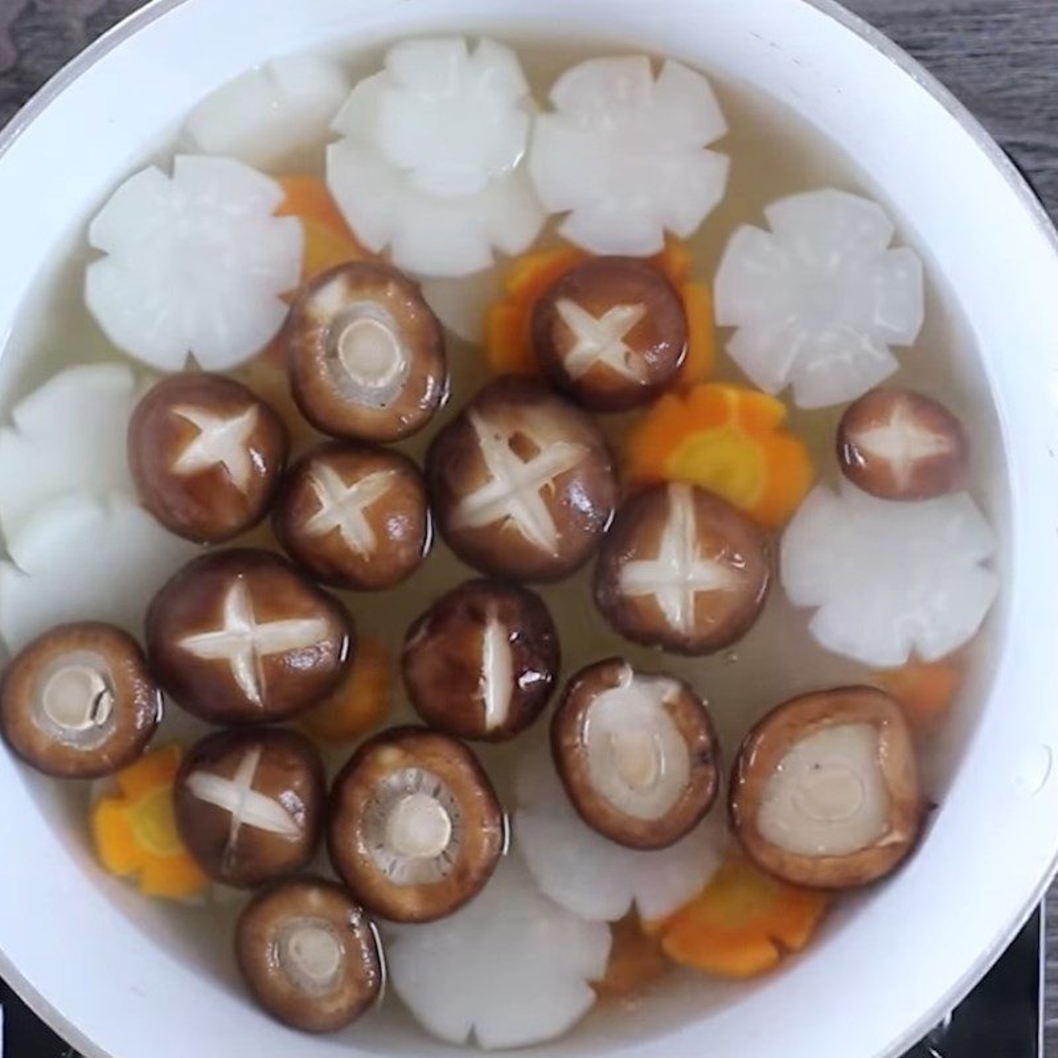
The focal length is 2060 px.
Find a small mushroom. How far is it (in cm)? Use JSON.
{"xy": [828, 790], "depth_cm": 42.9}
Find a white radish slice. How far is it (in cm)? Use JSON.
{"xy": [819, 298], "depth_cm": 45.8}
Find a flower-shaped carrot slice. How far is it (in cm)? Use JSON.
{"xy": [724, 450], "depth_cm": 45.3}
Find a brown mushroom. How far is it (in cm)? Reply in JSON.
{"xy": [245, 639], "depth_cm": 42.5}
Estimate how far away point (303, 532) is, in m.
0.429
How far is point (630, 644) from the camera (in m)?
0.451
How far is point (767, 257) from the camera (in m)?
0.461
